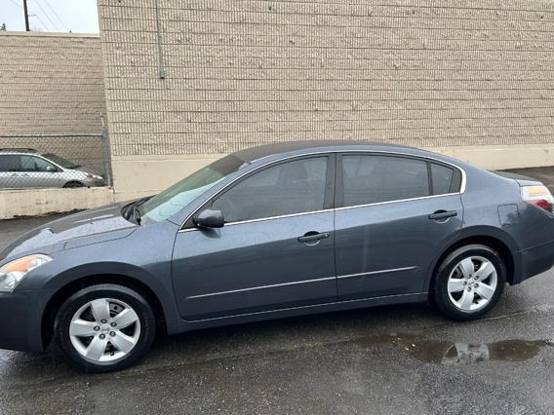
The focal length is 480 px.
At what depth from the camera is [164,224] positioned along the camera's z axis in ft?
11.4

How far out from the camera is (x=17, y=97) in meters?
15.1

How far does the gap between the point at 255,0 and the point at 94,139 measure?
7950mm

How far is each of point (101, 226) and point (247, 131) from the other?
637 centimetres

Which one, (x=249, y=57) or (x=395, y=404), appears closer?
(x=395, y=404)

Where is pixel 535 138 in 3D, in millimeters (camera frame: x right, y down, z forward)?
(6074, -1611, 11382)

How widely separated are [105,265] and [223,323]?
3.14 feet

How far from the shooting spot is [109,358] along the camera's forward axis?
336cm

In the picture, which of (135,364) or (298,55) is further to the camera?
(298,55)

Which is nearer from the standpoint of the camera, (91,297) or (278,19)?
(91,297)

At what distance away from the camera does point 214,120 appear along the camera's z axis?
31.3 ft

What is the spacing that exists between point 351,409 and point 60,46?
50.8ft

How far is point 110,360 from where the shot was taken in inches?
132

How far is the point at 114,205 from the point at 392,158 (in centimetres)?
259

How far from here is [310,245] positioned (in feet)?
11.7

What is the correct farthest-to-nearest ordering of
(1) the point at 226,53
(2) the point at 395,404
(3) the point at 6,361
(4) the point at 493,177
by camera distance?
(1) the point at 226,53
(4) the point at 493,177
(3) the point at 6,361
(2) the point at 395,404

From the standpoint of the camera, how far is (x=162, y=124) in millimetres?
9283

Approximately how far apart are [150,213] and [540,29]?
10661 mm

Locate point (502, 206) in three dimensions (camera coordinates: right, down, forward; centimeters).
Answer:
(191, -1, 408)

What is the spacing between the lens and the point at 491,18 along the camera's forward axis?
10.5 m

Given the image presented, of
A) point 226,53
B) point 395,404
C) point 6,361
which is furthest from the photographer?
point 226,53

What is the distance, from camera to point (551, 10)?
10.9 meters

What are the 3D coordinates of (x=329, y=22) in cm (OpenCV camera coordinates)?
(104, -368, 969)
